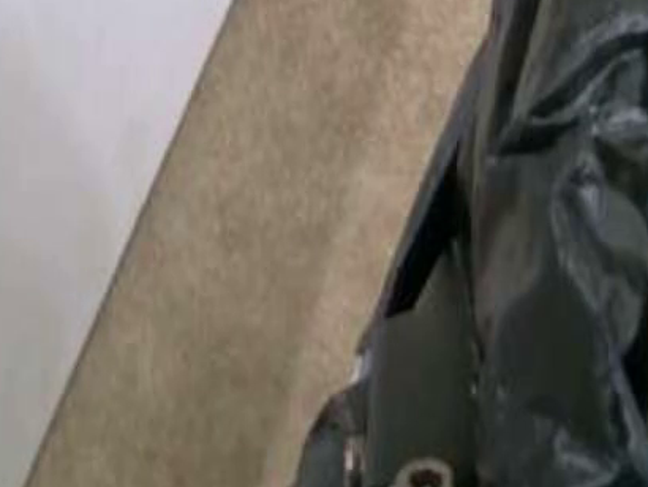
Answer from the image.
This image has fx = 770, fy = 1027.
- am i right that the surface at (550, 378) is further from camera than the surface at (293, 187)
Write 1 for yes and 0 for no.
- 0
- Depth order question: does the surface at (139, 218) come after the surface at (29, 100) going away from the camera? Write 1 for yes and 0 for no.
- 1
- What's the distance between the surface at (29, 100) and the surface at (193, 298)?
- 182 mm
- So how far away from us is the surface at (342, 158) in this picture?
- 607 mm
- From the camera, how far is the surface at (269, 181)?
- 598 mm
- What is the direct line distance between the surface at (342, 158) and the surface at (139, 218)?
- 153 mm
